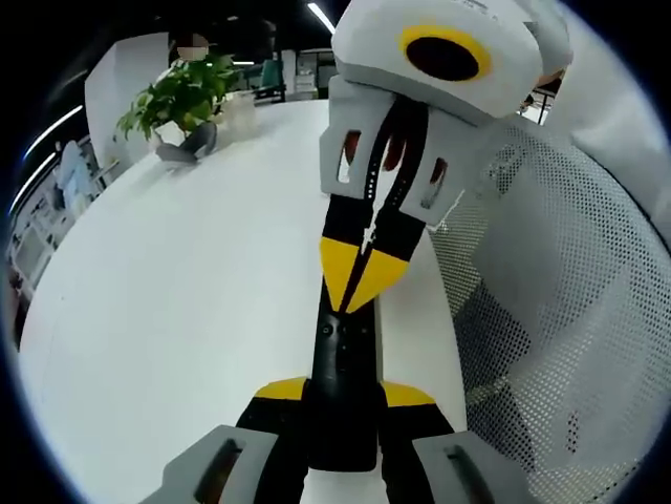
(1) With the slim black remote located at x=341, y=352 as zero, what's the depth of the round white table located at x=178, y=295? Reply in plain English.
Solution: 3.4 cm more distance.
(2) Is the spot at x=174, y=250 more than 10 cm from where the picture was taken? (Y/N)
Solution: Y
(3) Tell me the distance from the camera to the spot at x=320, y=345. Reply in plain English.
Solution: That's 13.5 cm.
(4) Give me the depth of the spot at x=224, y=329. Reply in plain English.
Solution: 14.9 cm, roughly.
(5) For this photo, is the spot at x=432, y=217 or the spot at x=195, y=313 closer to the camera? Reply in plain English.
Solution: The spot at x=432, y=217 is the nearer one.
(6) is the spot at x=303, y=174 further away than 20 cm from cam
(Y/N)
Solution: Y
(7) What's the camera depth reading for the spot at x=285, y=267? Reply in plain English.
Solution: 19.0 cm from the camera.
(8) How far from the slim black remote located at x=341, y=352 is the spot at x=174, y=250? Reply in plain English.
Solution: That's roughly 22.5 cm.
